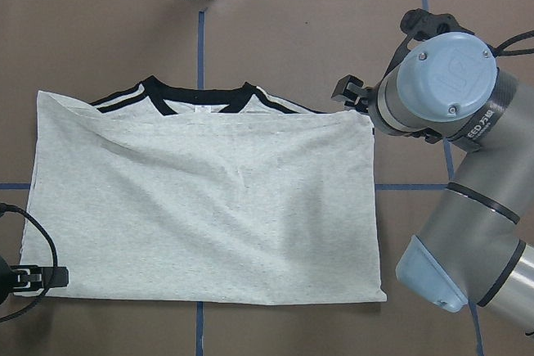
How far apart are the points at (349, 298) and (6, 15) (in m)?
0.760
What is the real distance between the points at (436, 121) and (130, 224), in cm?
47.5
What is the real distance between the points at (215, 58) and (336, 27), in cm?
22.7
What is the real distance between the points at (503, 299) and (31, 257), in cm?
61.7
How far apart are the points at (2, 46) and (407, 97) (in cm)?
73.1
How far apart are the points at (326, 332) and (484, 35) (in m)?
0.624
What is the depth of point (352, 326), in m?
0.823
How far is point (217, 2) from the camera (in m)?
1.025
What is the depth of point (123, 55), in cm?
98.6
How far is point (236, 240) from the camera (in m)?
0.849
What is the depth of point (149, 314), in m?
0.826
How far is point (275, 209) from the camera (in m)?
0.882
